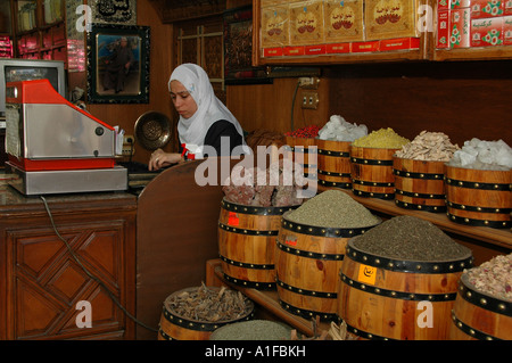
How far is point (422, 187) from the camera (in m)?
2.521
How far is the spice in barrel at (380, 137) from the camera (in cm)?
285.4
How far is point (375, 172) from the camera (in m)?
2.818
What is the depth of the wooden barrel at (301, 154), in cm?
329.5
